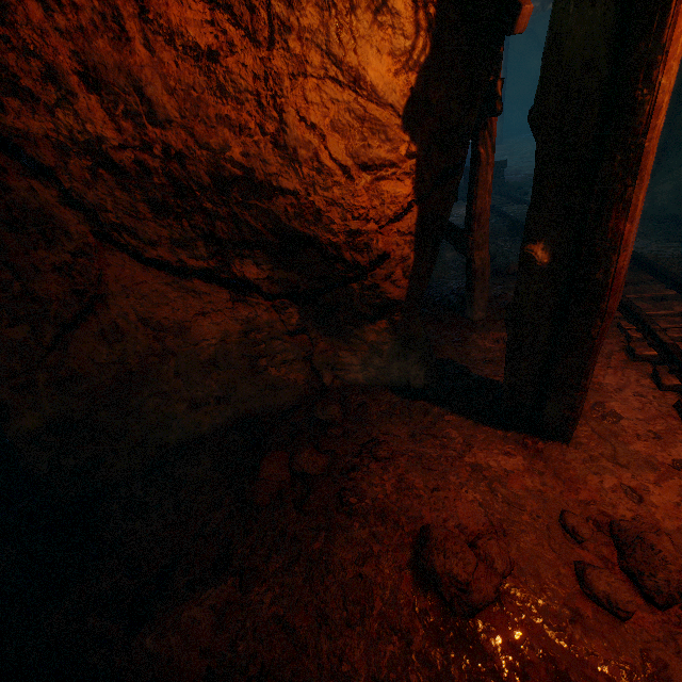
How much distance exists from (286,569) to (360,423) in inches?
52.4

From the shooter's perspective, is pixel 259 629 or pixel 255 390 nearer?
pixel 259 629

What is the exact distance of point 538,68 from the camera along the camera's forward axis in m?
19.9

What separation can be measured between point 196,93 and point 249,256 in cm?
97

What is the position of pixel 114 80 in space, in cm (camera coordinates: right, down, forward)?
(-116, -133, 175)

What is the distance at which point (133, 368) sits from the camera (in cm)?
270

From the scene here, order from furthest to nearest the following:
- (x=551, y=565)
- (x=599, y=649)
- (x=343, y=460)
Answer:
(x=343, y=460)
(x=551, y=565)
(x=599, y=649)

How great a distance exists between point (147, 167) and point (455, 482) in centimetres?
281

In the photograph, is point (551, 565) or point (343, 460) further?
point (343, 460)

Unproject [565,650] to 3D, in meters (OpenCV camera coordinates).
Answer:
(1.06, 1.46, 1.61)

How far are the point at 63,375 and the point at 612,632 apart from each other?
12.0ft

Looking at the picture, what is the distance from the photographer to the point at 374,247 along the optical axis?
2.39m

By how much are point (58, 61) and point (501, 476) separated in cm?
352

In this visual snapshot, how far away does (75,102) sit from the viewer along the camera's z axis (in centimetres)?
177

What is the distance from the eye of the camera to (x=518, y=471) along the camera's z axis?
243cm

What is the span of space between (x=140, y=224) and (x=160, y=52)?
0.96 metres

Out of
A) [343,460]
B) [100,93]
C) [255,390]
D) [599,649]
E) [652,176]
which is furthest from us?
[652,176]

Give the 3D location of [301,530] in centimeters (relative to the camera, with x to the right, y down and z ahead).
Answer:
(-26, 123, 221)

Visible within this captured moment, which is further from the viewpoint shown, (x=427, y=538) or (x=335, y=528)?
(x=335, y=528)

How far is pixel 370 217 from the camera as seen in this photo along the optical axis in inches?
88.2

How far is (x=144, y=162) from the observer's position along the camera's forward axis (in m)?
1.98

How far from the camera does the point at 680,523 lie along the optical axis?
2020mm

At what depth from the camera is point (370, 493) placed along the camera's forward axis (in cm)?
234
